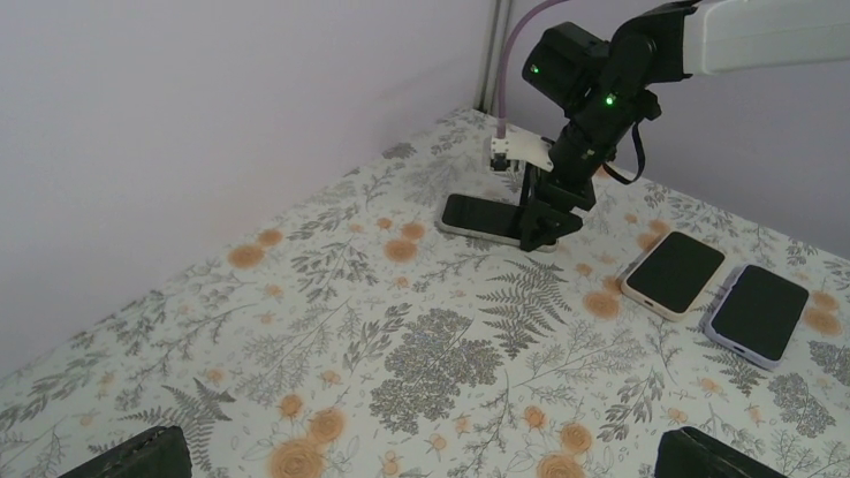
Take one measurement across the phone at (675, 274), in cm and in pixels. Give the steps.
Actual size ≈ 7.3 cm
Endpoints: (648, 253), (700, 293)
Apparent size = sqrt((700 - 648)^2 + (293 - 253)^2) = 66 px
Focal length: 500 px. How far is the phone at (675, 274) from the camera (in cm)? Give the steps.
Depth = focal length * actual size / apparent size = 500 * 7.3 / 66 = 55.3 cm
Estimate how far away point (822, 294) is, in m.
0.590
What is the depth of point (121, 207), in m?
0.463
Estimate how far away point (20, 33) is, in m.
0.343
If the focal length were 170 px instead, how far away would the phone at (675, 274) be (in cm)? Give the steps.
Depth = focal length * actual size / apparent size = 170 * 7.3 / 66 = 18.8 cm
